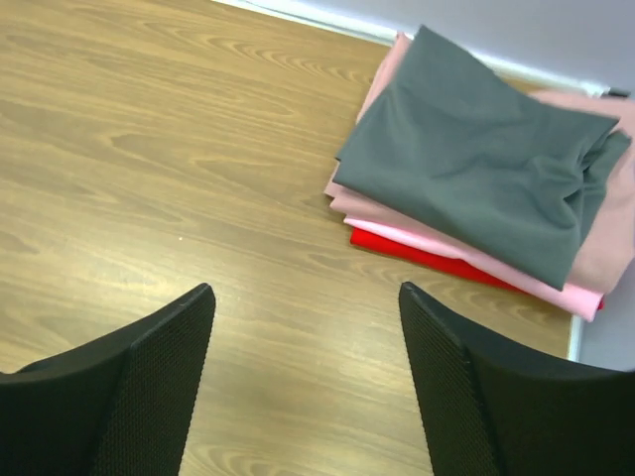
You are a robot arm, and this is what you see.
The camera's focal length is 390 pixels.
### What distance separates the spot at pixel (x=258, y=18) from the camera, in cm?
51.5 centimeters.

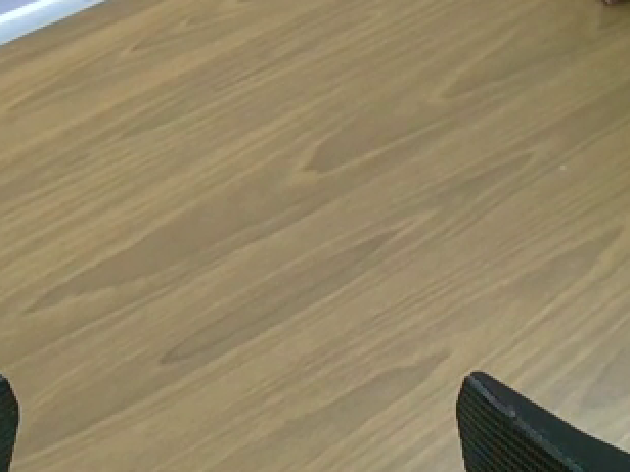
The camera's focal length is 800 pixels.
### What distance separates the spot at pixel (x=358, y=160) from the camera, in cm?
51.2 centimeters.

